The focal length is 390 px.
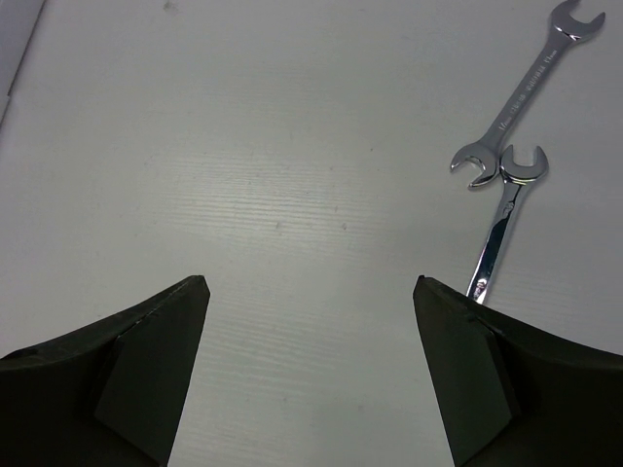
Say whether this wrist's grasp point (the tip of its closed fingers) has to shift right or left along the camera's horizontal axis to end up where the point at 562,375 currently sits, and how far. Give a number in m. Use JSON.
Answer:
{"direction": "right", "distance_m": 0.040}

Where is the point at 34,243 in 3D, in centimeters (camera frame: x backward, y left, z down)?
(-34.9, 25.2, 1.1)

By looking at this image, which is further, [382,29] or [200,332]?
[382,29]

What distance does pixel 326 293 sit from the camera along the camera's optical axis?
11.19 inches

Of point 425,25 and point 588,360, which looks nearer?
point 588,360

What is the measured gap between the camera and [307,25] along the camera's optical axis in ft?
1.150

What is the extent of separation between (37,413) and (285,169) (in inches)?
10.64

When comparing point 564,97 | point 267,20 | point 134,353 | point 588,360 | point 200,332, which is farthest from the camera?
point 267,20

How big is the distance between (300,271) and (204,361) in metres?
0.099

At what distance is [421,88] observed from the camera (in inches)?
12.27

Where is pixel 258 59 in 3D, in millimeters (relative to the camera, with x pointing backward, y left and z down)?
(-351, 46, -159)

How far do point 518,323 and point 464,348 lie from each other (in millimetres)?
15

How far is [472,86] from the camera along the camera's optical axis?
0.995 ft

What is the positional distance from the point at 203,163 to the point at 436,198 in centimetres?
19.6

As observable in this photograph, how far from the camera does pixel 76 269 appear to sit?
33.3cm

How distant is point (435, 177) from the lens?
29.0 centimetres

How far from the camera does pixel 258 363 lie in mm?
281

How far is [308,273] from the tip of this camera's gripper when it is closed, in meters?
0.142

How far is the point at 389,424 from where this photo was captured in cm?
25.3

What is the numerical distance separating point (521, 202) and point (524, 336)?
0.220 meters

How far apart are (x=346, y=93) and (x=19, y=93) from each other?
348mm

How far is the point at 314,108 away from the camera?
1.071 feet

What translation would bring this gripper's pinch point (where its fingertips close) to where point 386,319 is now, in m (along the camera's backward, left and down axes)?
(-0.122, -0.056, 0.041)

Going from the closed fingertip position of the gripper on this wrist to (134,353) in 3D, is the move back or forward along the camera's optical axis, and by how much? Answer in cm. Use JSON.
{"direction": "back", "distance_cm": 5.8}

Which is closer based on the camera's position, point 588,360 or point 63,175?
point 588,360

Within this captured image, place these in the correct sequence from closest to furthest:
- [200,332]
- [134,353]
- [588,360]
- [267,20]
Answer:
[588,360] < [134,353] < [200,332] < [267,20]

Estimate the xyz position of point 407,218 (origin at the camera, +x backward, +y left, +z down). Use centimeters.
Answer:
(-28.6, -7.4, -1.0)
